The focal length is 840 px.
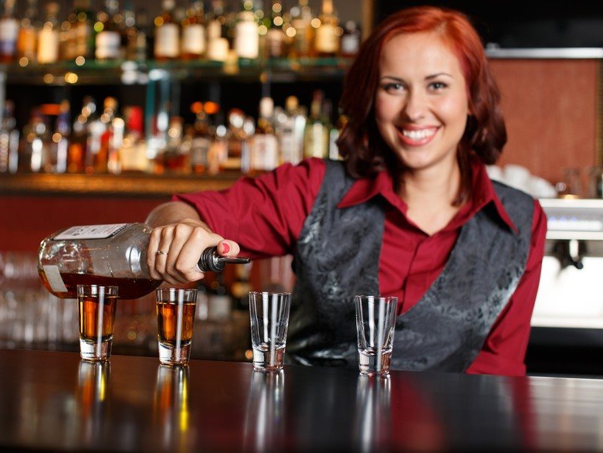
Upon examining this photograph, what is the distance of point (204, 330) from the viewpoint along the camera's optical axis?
2.84 metres

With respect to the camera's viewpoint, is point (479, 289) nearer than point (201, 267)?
No

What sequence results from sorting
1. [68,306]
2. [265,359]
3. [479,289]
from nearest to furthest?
[265,359]
[479,289]
[68,306]

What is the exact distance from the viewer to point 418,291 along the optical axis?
1.57 m

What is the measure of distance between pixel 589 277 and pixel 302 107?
48.9 inches

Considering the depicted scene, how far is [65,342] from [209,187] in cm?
75

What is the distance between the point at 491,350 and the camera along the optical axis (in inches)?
62.9

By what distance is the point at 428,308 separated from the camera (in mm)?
1547

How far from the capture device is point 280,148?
9.89ft

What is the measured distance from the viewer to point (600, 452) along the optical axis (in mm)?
632

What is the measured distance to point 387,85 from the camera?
1.65 metres

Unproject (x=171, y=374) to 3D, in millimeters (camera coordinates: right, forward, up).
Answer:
(-152, 984, -173)

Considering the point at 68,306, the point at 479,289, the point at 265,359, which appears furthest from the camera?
the point at 68,306

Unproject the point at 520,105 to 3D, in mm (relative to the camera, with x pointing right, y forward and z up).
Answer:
(756, 2890, 416)

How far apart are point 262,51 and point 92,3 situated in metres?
0.84

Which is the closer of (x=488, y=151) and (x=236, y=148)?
(x=488, y=151)

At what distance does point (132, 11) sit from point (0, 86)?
2.12 feet

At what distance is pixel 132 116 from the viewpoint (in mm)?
3164

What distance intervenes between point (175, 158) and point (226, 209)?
1580 millimetres

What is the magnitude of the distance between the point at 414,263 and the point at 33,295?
5.98ft

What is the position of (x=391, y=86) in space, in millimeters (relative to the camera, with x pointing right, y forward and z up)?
(177, 1644, 273)

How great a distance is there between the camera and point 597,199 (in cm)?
249
